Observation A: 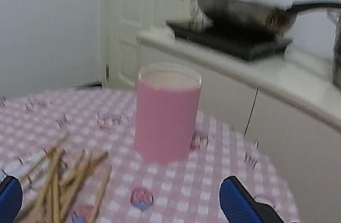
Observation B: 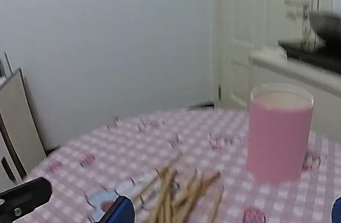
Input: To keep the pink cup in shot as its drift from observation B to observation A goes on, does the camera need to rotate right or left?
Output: Left.
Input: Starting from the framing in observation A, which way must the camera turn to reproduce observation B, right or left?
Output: Left.
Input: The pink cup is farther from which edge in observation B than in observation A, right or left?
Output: Left.
